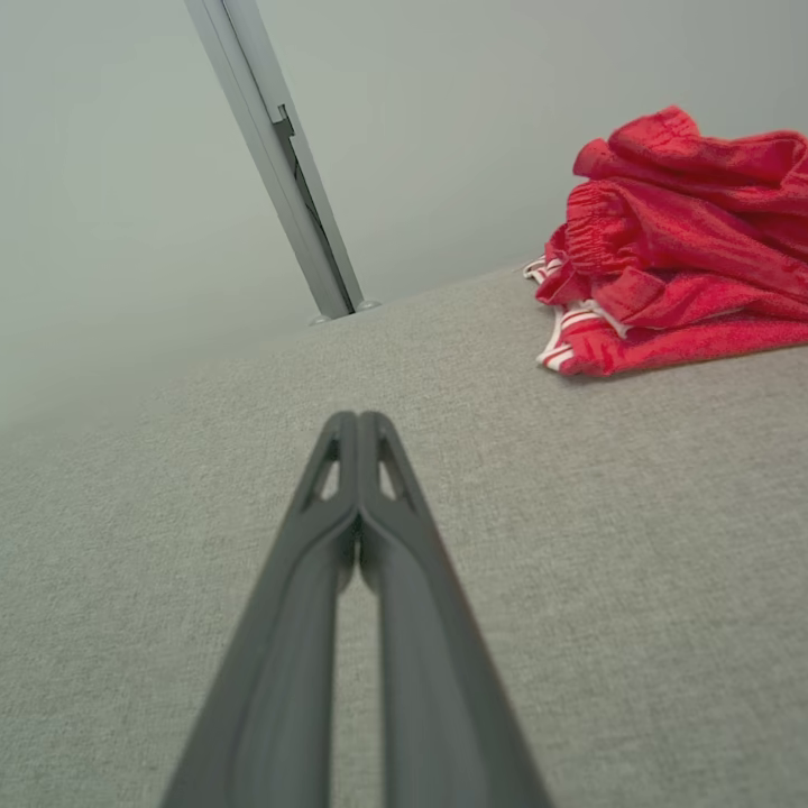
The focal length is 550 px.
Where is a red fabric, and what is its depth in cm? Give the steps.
Pixel: (749, 245)
Endpoints: (778, 133), (805, 341)
Size in pixels = √((805 − 778)² + (341 − 133)²) = 210 px
Actual size ≈ 9.1 cm
Depth = focal length × actual size ÷ size in pixels = 550 × 9.1 ÷ 210 = 23.8 cm
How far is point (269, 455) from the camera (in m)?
0.304
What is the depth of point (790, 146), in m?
0.227
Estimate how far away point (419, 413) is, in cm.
29.1
